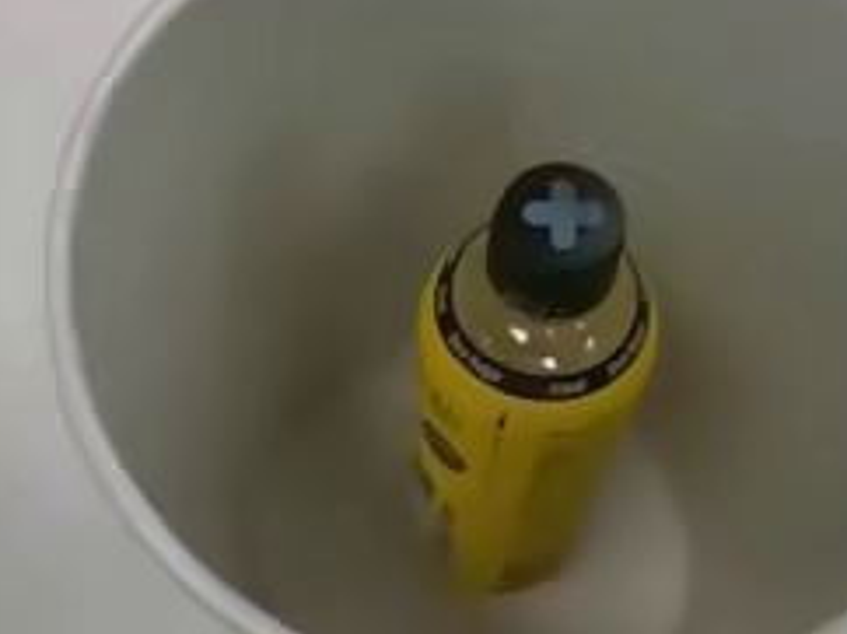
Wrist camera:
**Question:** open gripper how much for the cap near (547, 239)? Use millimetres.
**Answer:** It's about 31 mm across.

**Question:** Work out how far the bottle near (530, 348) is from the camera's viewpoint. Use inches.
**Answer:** Estimated at 13.2 in.

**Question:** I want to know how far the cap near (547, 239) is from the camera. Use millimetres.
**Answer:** Approximately 310 mm.

